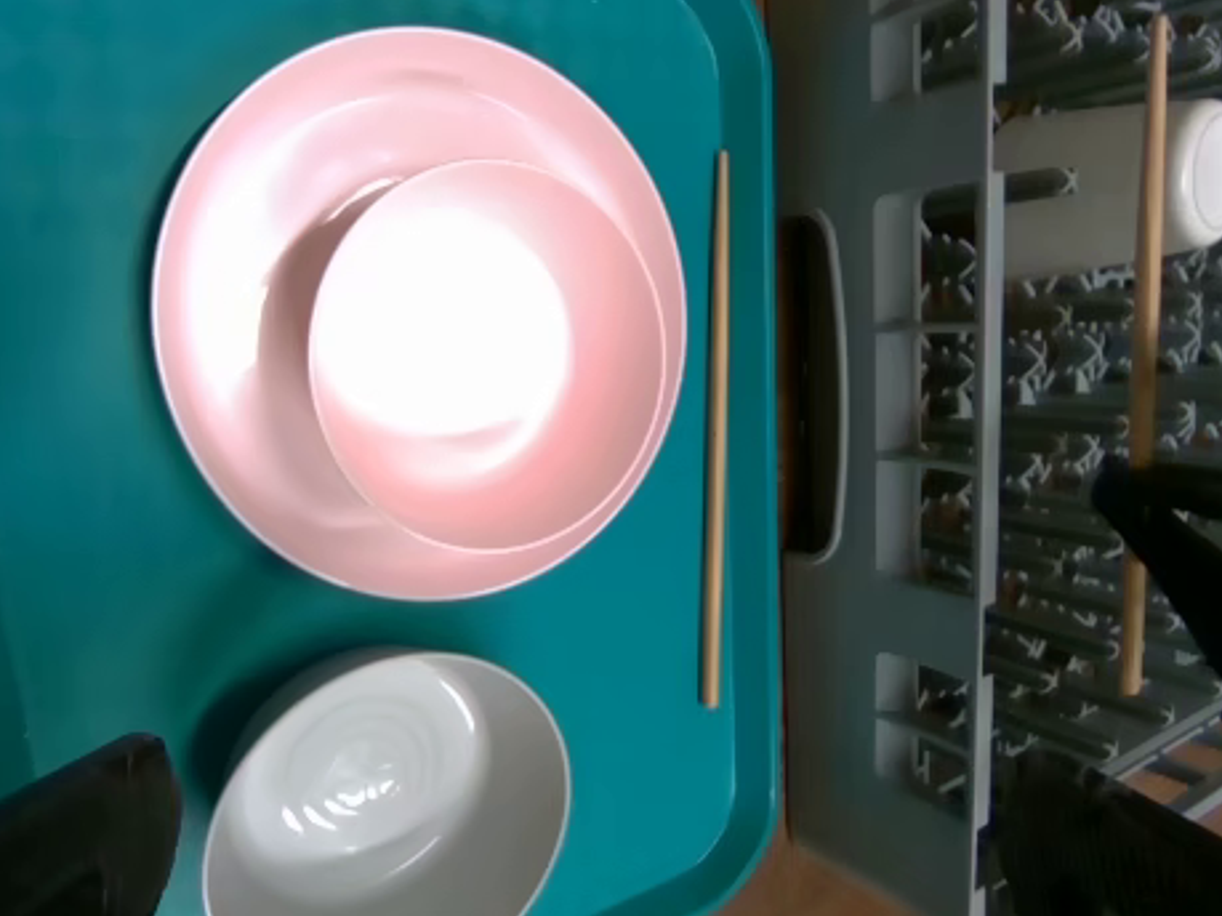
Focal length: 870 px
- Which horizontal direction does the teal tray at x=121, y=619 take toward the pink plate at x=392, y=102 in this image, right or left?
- right
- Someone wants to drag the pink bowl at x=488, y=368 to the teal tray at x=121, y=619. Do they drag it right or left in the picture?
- left
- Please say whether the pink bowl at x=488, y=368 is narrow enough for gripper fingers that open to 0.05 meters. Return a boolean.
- false
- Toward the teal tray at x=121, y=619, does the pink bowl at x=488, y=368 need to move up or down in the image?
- down
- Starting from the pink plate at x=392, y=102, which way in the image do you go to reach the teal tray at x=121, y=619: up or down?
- down
